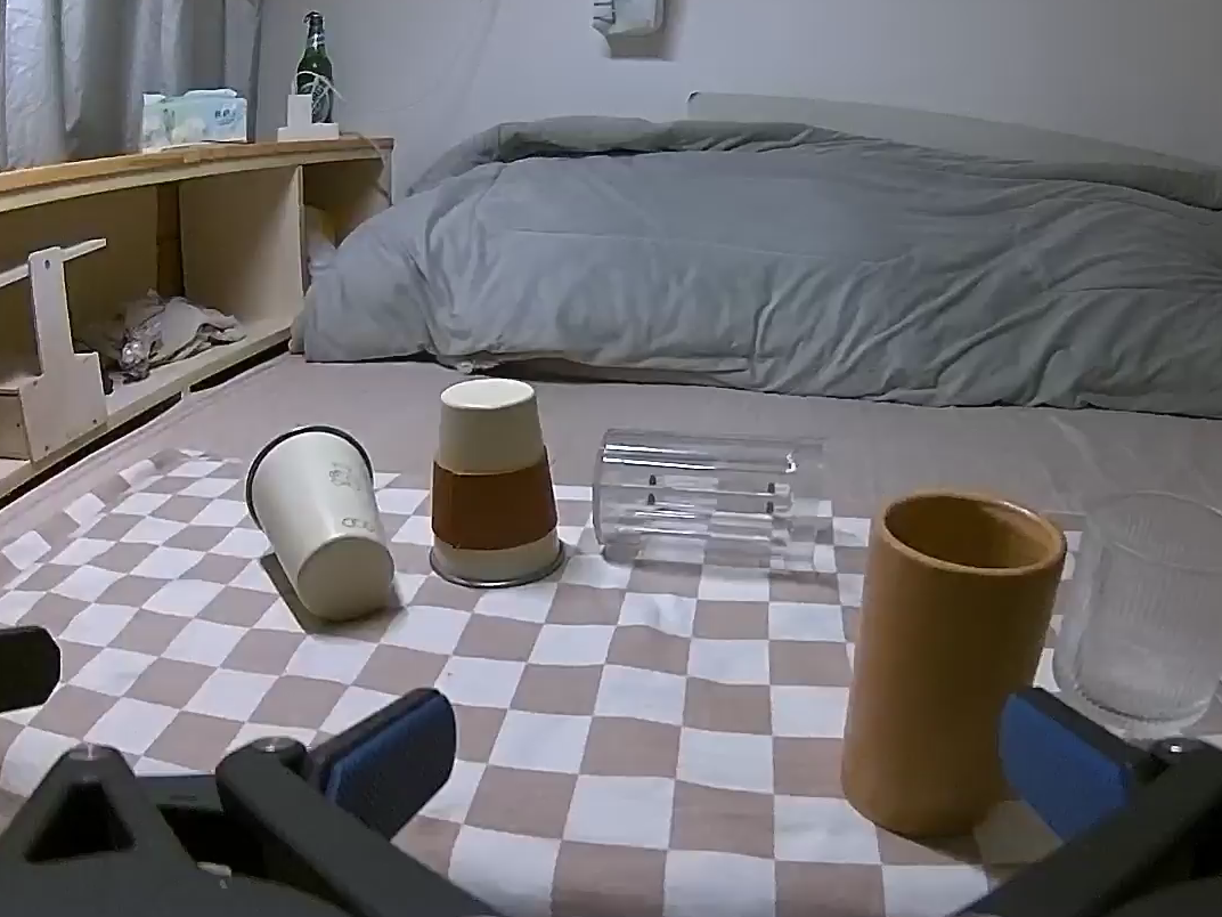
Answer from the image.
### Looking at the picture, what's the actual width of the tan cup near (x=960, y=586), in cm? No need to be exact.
6 centimeters

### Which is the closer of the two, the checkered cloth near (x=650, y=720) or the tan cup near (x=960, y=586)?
the tan cup

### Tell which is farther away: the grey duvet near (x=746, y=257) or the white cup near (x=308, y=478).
the grey duvet

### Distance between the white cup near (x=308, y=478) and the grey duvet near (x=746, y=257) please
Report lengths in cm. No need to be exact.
82 centimeters

